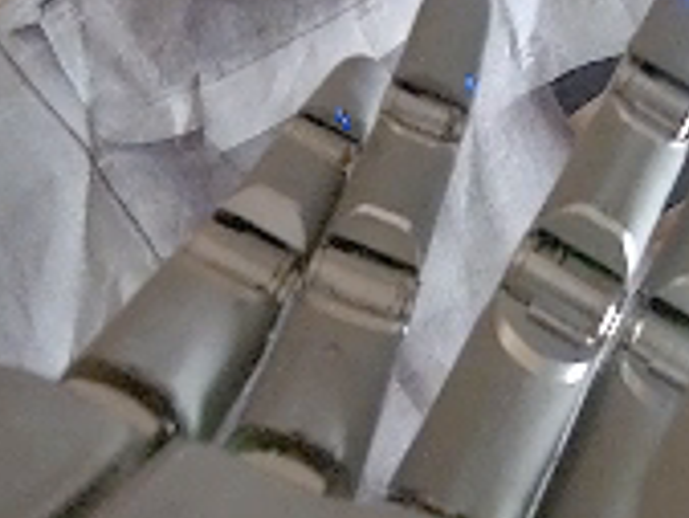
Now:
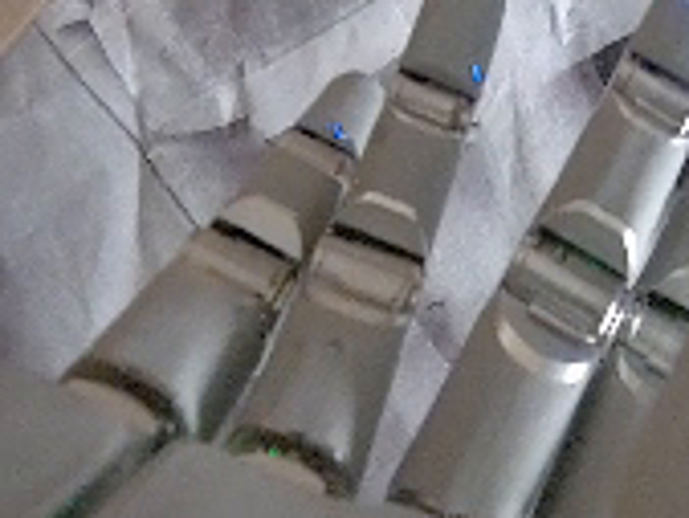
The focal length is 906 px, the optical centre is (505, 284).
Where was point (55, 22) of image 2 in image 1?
[4, 25]
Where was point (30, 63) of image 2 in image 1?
out of view
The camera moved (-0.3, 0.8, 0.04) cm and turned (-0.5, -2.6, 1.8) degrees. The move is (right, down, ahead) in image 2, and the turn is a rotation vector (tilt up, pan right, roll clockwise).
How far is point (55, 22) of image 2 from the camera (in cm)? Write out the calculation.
Same point in image 1: (4, 25)
Lens distortion: small, but non-square pixels can throw off triangulation
Depth ~ 50.2 cm
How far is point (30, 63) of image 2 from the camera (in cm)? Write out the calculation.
Same point in image 1: out of view, so can't triangulate
Depth ~ 50.6 cm
